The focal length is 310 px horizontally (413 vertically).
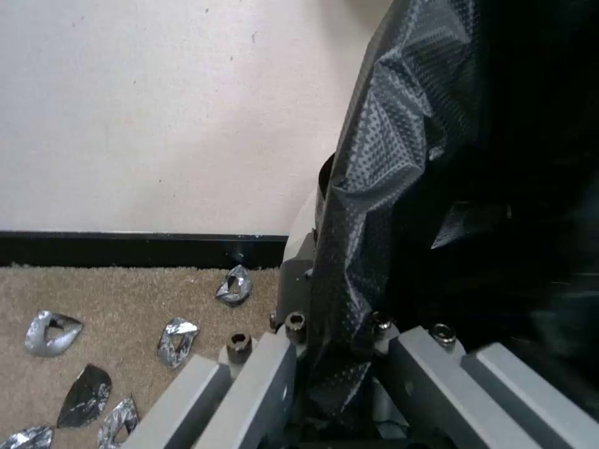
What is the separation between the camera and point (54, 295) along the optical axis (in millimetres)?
467

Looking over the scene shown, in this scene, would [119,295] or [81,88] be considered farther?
[119,295]

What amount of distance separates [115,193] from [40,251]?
154 millimetres

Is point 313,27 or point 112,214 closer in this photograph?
point 313,27

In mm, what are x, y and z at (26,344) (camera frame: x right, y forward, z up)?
(-378, 419, -121)

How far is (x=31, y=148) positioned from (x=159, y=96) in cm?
18.2

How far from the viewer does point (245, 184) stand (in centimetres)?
47.0

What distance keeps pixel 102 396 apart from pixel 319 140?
1.277ft

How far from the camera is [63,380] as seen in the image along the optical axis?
40.1 centimetres

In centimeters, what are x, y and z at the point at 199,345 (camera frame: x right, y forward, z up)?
(-14.7, 45.2, -13.1)

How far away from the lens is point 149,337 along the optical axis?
0.449 m

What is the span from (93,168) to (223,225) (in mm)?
191

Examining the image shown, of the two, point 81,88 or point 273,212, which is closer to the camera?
point 81,88

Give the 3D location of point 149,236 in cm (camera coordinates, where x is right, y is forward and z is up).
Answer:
(-24.3, 49.4, -1.0)

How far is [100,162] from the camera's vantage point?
1.377 ft

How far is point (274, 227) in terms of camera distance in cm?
52.3

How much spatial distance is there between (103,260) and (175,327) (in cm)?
15.8

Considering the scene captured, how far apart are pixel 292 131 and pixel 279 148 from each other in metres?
0.027

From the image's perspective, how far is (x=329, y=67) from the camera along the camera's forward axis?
389 mm

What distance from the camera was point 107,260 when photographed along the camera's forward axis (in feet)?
1.641

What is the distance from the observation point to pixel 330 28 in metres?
0.364
